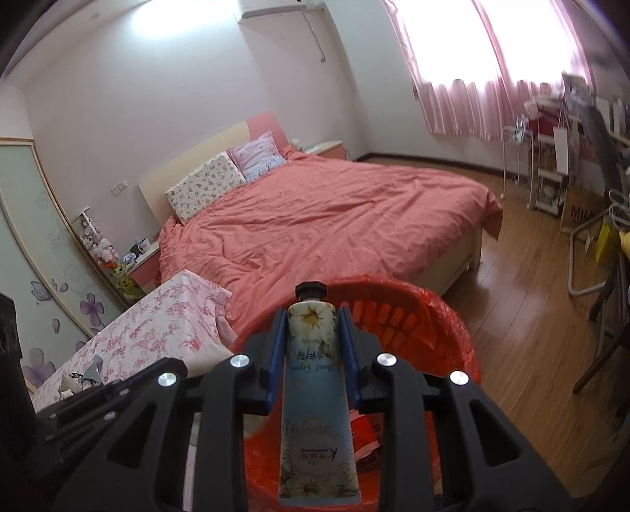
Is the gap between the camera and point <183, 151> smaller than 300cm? Yes
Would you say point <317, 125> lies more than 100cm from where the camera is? Yes
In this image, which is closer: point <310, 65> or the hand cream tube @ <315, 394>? The hand cream tube @ <315, 394> is nearer.
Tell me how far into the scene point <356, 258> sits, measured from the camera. 28.5in, roughly.
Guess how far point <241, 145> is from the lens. 82.6in from the camera.
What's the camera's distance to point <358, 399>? About 2.7in.
